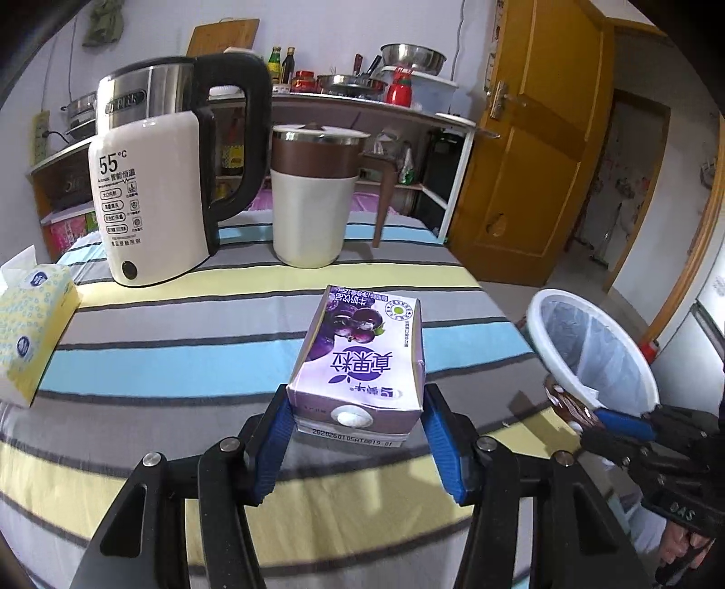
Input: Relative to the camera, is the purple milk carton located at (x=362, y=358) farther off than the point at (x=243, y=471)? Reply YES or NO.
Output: YES
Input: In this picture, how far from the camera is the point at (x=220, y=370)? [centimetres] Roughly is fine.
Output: 17cm
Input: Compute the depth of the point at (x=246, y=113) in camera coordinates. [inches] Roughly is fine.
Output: 7in
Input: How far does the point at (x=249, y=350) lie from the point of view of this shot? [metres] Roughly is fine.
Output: 0.19m
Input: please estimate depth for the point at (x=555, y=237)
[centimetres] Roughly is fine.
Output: 124cm
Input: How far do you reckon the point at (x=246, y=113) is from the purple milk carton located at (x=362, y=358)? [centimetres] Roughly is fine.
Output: 23cm
